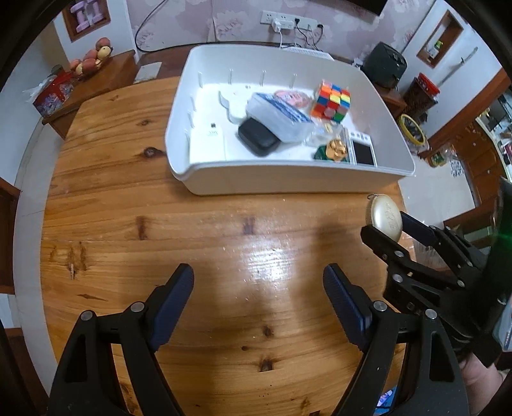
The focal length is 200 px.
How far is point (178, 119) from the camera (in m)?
0.19
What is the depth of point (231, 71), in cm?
27.2
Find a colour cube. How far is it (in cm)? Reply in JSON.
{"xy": [331, 102], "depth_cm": 25.6}
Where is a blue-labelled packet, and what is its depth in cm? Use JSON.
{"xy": [281, 113], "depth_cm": 22.2}
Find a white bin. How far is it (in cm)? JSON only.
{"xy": [288, 181], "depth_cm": 21.0}
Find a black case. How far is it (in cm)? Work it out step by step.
Location: (258, 137)
Opposite edges: (247, 147), (267, 127)
Span in the image = √((267 − 247)² + (147 − 127)²) = 28 px
True span ≈ 3.7 cm
Distance from the camera = focal length × true span ÷ span in the image = 200 × 3.7 ÷ 28 = 26.4 cm
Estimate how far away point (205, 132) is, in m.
0.23
